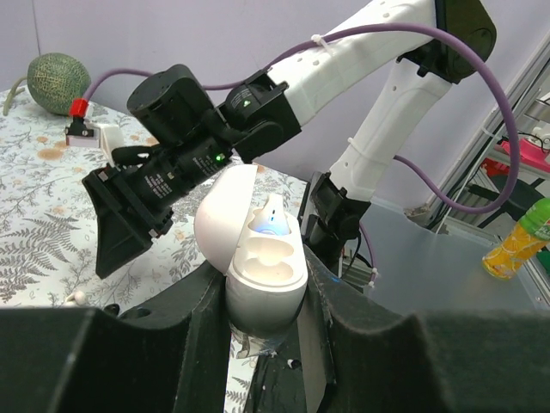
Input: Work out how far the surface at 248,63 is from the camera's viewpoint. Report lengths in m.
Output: 0.734
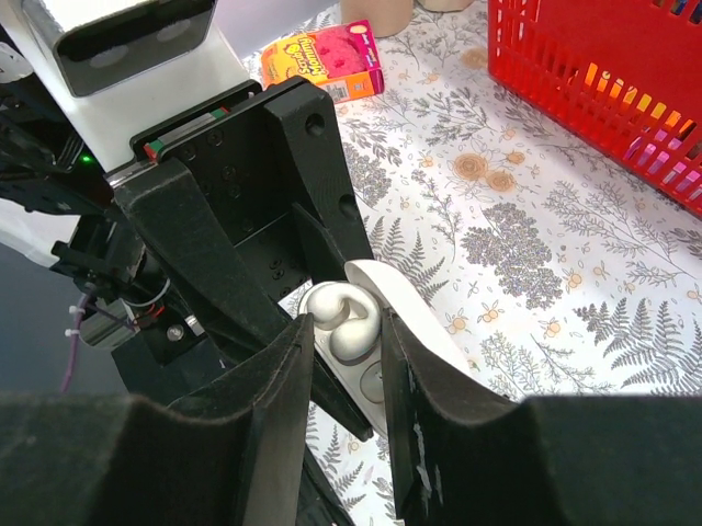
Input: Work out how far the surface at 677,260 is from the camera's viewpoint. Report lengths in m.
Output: 0.442
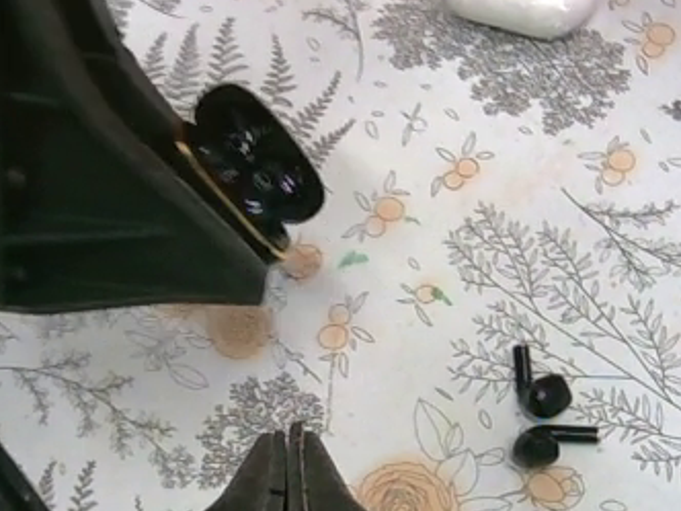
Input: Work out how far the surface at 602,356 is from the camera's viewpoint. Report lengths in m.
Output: 0.304
